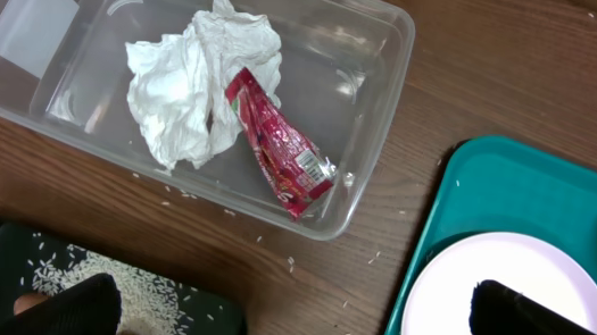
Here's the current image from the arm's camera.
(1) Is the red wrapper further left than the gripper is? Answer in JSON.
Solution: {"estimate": true}
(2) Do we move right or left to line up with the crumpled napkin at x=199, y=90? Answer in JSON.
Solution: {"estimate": "left"}
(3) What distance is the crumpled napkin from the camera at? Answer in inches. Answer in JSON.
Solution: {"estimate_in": 13.7}
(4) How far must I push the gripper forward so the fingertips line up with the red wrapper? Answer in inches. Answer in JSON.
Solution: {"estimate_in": 9.3}
